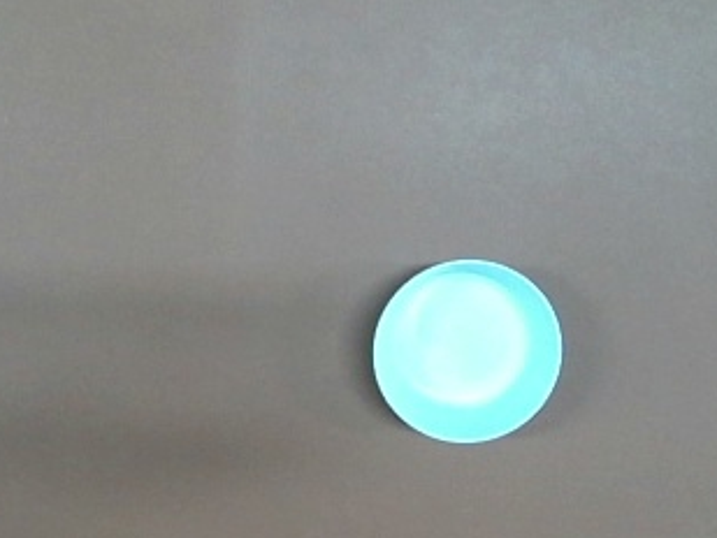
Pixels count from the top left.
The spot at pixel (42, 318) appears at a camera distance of 24.6 inches.
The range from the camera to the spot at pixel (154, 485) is 25.1 inches.
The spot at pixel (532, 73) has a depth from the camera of 23.7 inches.
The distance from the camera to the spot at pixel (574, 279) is 24.3 inches.
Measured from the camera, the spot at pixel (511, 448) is 24.9 inches away.
